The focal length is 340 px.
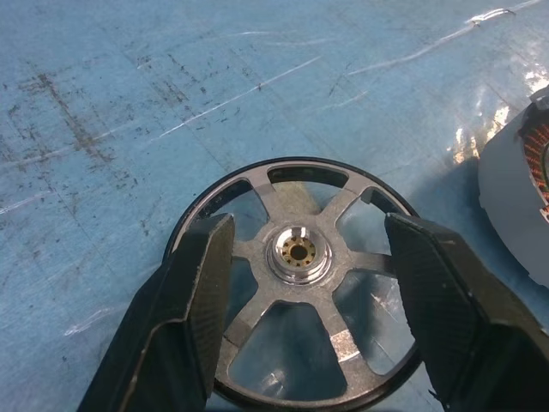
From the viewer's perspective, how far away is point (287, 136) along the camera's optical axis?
156 millimetres

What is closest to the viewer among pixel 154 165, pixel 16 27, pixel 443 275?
pixel 443 275

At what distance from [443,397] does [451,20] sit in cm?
23.8

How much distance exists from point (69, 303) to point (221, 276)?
0.06 metres

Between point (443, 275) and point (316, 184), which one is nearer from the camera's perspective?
point (443, 275)

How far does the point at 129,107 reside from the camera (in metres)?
0.15

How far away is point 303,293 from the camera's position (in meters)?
0.10

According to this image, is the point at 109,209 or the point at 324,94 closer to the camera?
the point at 109,209

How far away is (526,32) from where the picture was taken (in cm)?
23.0

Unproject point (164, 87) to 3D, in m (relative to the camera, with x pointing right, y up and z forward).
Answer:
(-0.053, 0.057, 0.159)

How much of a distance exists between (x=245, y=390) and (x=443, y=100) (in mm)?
174

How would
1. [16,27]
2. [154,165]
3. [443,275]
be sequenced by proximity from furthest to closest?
1. [16,27]
2. [154,165]
3. [443,275]

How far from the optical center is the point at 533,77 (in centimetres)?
20.7

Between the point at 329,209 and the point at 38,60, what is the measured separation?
15.3cm

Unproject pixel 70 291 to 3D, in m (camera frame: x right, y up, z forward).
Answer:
(-0.069, -0.029, 0.112)

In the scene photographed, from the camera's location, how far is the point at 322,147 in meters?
0.16

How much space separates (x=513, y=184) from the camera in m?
0.13

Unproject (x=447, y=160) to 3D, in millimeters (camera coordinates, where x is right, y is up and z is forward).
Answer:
(84, 23, 164)

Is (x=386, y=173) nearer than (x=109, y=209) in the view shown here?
No

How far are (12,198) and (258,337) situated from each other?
4.10 inches

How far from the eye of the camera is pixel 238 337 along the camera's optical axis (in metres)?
0.10

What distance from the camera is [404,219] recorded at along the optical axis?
9.6cm
